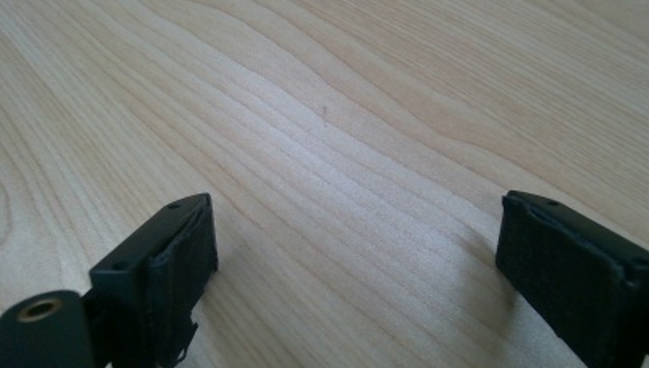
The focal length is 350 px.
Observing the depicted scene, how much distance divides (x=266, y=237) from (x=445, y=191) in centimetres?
6.0

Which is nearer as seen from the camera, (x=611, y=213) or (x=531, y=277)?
(x=531, y=277)

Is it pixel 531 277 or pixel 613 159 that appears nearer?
pixel 531 277

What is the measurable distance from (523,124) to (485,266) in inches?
2.33

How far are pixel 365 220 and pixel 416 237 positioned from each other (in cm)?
1.7

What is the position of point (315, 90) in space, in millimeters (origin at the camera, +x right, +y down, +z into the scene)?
(-3, -36, 135)

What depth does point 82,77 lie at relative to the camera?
0.136 meters

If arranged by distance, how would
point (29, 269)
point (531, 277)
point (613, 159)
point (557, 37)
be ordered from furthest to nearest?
point (557, 37)
point (613, 159)
point (29, 269)
point (531, 277)

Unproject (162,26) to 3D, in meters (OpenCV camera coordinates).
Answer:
(-0.071, -0.069, 0.151)

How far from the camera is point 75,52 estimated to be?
14.3 centimetres

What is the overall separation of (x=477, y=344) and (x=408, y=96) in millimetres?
88

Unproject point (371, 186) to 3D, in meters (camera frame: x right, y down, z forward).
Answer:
(0.016, 0.001, 0.115)

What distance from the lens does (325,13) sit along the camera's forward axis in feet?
0.513

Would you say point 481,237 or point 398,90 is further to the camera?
point 398,90

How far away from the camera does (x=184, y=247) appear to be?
70 mm

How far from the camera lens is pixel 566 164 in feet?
0.394

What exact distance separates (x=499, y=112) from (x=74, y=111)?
0.522ft

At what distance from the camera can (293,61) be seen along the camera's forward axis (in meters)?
0.142

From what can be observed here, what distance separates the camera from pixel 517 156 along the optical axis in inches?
4.79

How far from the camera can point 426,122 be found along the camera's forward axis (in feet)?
0.421

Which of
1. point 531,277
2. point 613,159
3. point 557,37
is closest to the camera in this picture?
point 531,277

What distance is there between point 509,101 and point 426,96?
3.2cm

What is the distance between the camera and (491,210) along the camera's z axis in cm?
11.2
